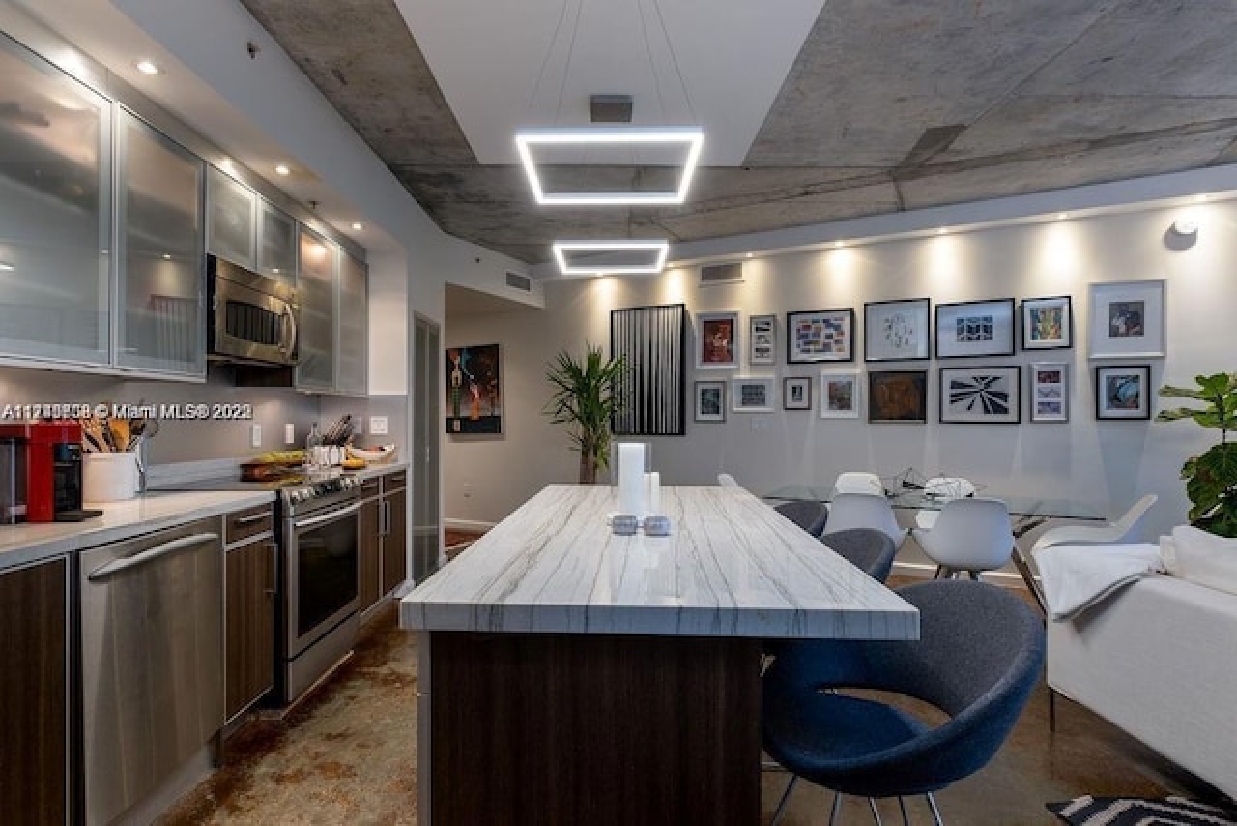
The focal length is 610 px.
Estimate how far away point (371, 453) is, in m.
4.277
